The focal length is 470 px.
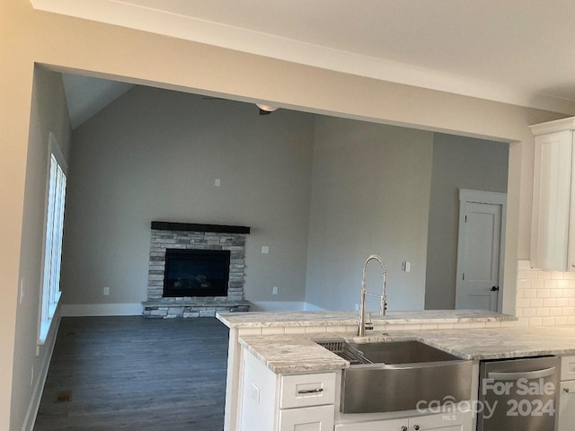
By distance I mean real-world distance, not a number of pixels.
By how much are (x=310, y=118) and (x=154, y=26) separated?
6.33 m

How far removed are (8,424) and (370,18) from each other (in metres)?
2.72

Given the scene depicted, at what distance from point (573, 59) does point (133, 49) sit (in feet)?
8.64

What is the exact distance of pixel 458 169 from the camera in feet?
18.6

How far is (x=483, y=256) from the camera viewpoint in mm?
5887

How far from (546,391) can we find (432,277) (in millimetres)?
2754

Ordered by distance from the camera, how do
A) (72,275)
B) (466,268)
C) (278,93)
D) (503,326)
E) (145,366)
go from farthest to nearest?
(72,275) → (466,268) → (145,366) → (503,326) → (278,93)

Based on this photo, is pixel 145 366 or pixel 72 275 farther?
pixel 72 275

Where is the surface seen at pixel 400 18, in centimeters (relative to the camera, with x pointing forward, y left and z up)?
(244, -59, 103)

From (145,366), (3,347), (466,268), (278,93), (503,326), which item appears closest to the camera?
(3,347)

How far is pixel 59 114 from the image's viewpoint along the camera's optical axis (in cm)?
407

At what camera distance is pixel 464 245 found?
5.72 meters

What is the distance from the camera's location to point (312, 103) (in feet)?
9.59

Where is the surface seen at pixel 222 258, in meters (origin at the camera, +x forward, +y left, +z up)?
(8.10, 1.13, -0.74)

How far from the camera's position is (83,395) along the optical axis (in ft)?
13.0

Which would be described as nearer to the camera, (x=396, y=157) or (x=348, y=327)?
(x=348, y=327)

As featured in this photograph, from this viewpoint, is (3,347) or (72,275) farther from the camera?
(72,275)

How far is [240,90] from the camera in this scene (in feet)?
9.02

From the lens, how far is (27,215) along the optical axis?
246cm

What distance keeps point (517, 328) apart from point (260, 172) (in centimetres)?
552

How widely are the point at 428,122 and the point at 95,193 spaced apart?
222 inches

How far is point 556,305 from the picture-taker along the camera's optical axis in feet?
12.3

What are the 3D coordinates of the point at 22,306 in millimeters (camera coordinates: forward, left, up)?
(2547, 1440, -496)
